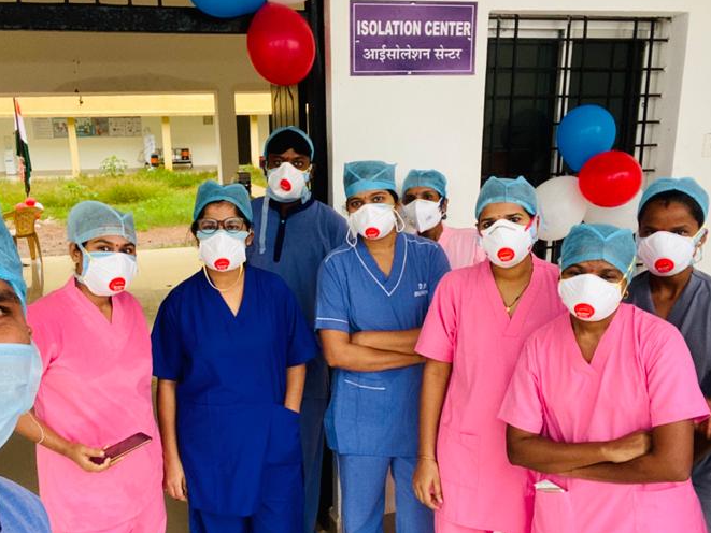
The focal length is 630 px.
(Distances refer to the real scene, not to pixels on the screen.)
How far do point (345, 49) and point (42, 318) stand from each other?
1676 mm

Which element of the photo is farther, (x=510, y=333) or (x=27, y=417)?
(x=510, y=333)

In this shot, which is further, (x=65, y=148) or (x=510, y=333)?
(x=65, y=148)

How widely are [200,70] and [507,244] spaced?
833 centimetres

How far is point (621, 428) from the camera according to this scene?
63.7 inches

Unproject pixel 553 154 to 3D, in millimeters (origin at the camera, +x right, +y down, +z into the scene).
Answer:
(1026, -577, 3477)

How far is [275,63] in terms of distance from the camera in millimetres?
2481

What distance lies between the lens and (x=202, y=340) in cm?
197

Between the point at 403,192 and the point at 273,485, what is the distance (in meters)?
1.25

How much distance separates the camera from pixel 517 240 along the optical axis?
1.88 meters

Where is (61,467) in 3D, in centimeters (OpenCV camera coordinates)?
(-88, 60, 179)

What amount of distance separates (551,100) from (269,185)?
5.59ft

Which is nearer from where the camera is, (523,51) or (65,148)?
(523,51)

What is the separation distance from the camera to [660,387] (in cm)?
157

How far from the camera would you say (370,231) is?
217 cm

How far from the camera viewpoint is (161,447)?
6.69 feet

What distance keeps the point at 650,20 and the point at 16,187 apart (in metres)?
14.5

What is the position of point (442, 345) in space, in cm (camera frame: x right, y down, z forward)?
(27, 25, 197)

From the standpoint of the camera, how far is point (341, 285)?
2211 mm

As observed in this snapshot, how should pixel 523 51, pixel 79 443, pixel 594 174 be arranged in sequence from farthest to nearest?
pixel 523 51, pixel 594 174, pixel 79 443

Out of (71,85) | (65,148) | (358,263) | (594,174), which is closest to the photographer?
(358,263)

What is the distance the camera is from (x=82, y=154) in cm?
1515

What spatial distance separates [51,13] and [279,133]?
0.96 meters
